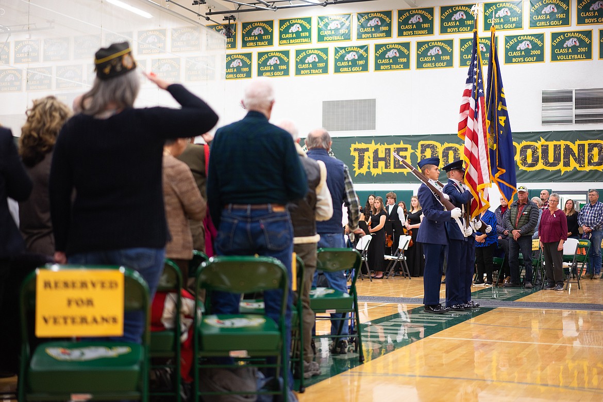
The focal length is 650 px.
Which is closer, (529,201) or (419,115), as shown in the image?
(529,201)

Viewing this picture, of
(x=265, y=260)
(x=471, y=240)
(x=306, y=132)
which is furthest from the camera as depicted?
(x=306, y=132)

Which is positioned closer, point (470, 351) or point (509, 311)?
point (470, 351)

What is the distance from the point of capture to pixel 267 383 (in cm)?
322

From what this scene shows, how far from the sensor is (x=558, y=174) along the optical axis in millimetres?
14742

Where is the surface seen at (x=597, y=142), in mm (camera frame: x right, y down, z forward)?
(6611, -1300, 14578)

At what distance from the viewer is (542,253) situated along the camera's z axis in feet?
38.5

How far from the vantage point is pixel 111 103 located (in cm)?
229

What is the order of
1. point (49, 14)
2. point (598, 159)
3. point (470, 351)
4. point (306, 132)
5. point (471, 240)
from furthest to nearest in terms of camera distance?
1. point (306, 132)
2. point (598, 159)
3. point (49, 14)
4. point (471, 240)
5. point (470, 351)

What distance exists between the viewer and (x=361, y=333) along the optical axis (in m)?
6.08

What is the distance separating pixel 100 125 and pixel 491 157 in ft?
25.1

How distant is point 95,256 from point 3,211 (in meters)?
0.73

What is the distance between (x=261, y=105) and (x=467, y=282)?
5.43m

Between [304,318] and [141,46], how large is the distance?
9358 mm

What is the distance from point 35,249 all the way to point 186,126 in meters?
1.29

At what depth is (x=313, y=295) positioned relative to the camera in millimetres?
4344

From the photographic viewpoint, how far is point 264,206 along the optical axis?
3.12 meters

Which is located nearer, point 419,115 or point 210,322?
point 210,322

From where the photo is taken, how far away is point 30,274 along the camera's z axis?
2.19 metres

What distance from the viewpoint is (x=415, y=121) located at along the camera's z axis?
16.0m

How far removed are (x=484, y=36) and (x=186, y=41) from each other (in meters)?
6.94

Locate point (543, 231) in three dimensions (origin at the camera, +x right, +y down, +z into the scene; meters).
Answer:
(3.99, 0.50, 10.77)

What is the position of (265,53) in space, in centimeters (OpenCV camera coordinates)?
(-96, -394, 1745)
